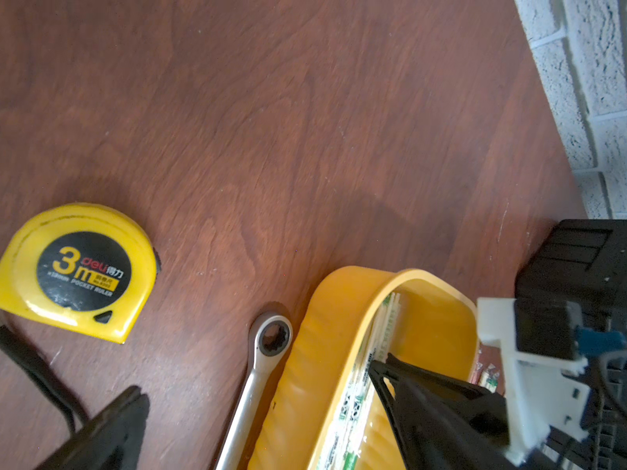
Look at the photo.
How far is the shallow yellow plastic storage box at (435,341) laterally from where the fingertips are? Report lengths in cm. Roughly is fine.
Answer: Right 14 centimetres.
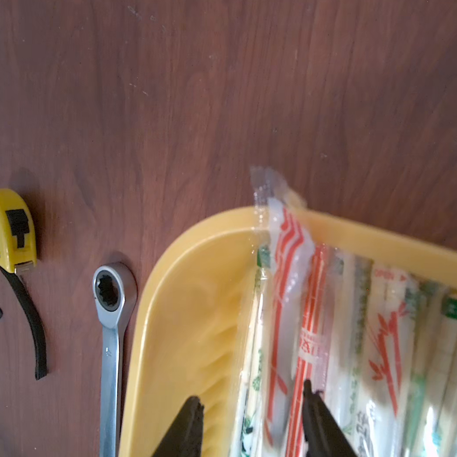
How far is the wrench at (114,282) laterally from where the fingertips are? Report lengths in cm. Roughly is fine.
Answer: Left 10 centimetres.
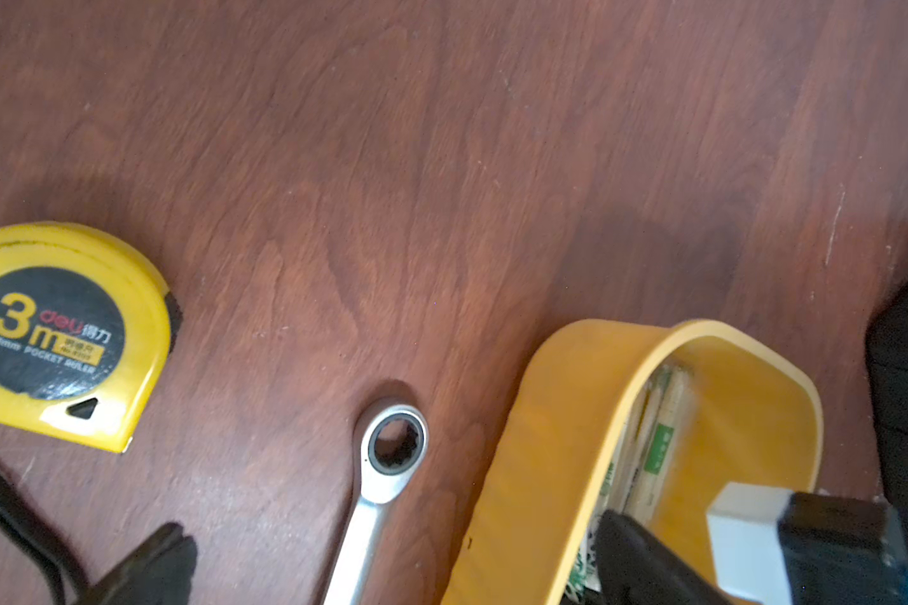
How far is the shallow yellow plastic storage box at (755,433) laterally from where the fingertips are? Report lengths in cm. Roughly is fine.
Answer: Right 20 centimetres.
